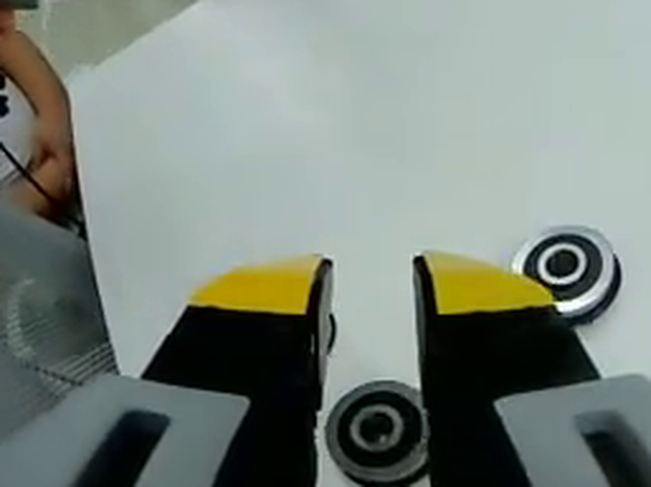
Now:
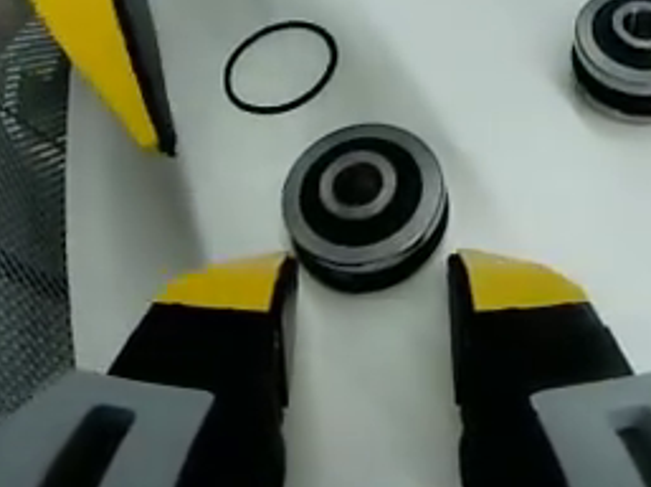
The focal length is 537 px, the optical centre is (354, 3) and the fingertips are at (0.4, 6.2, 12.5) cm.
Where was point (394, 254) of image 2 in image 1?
[403, 470]
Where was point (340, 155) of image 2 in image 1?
[358, 409]
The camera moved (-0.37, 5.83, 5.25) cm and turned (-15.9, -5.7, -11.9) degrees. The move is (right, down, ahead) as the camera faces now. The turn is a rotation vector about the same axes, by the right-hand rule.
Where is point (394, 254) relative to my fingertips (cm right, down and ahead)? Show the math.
Match in image 1: (403, 470)
Lens distortion: too large to triangulate
Depth ≈ 11.2 cm
Right of the camera ≈ 0.9 cm
Down from the camera ≈ 5.7 cm
From the fingertips = (right, down, depth) - fingertips = (0.9, 5.7, 11.2) - (0.4, 6.2, 12.5) = (0.5, -0.5, -1.3) cm
Would closing now pinch that exact spot? yes
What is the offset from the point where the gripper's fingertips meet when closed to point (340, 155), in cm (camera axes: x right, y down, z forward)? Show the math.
Match in image 1: (358, 409)
Lens distortion: too large to triangulate
Depth ≈ 13.4 cm
Right of the camera = (x - centre x) · depth / focal length = (340 - 354) · 13.4 / 537 = -0.3 cm
Down from the camera = (y - centre y) · depth / focal length = (155 - 3) · 13.4 / 537 = 3.8 cm
From the fingertips = (right, down, depth) - fingertips = (-0.3, 3.8, 13.4) - (0.4, 6.2, 12.5) = (-0.7, -2.4, 0.9) cm
Would closing now pinch that exact spot? no
